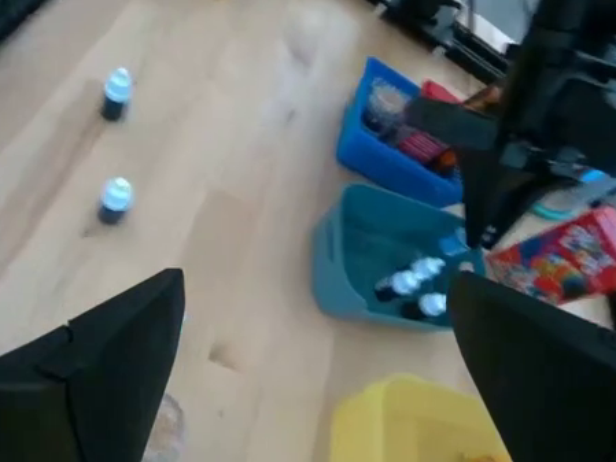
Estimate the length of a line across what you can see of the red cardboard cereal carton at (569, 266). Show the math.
Physical span ≈ 6.9 cm
Opposite edges: (553, 228), (582, 296)
Span in the image = sqrt((582 - 553)^2 + (296 - 228)^2) = 74 px
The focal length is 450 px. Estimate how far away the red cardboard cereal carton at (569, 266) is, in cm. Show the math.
Depth = focal length * physical span / span in the image = 450 * 6.9 / 74 = 42.0 cm
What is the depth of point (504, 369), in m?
0.08
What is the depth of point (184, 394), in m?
0.29
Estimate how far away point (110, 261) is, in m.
0.31
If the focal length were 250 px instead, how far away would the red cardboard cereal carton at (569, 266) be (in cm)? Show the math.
Depth = focal length * physical span / span in the image = 250 * 6.9 / 74 = 23.3 cm
